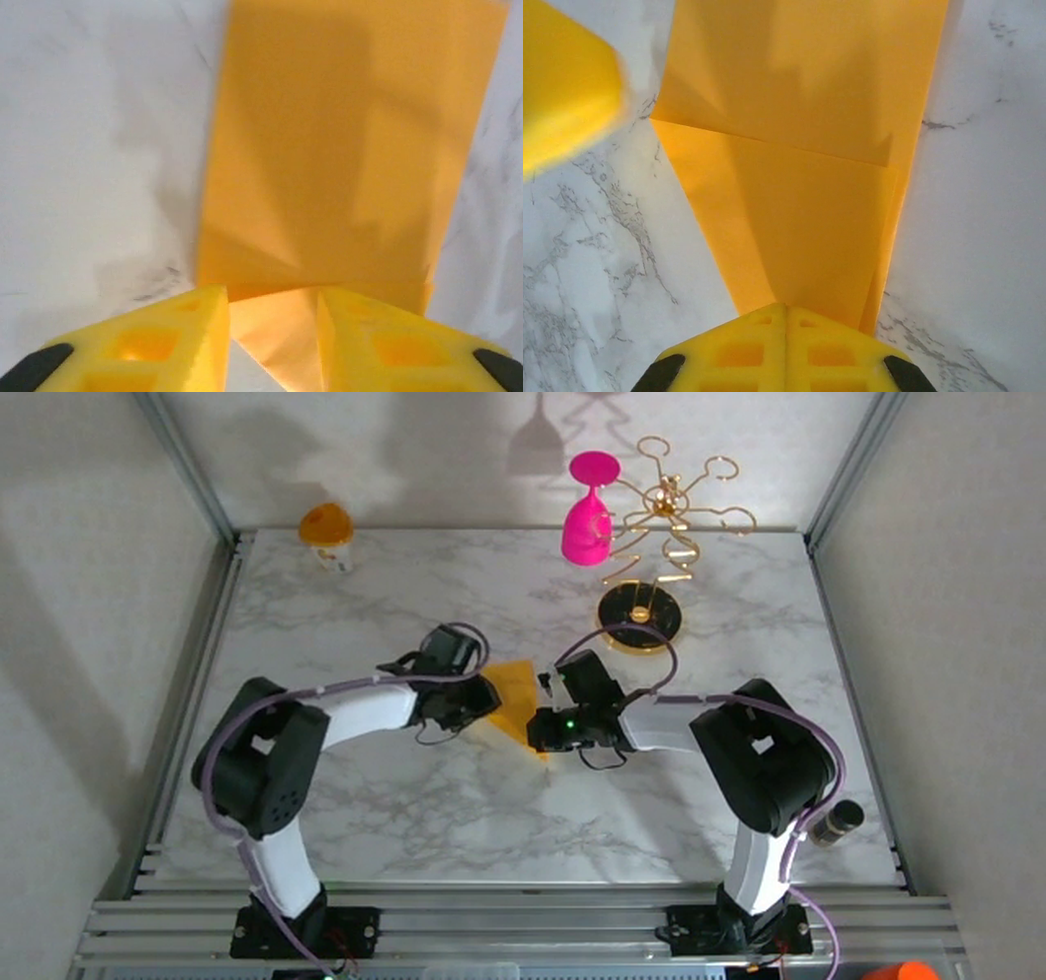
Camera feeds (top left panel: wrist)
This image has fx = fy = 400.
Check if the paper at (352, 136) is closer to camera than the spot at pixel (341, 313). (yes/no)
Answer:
no
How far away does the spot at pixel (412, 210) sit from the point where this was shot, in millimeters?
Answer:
142 millimeters
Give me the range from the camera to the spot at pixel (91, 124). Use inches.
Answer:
3.3 inches
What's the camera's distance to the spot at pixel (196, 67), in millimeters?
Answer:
92 millimeters
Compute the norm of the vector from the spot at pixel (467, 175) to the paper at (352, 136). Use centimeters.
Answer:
6.3 centimeters
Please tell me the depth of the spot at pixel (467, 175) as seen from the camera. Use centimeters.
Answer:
15.3 centimeters
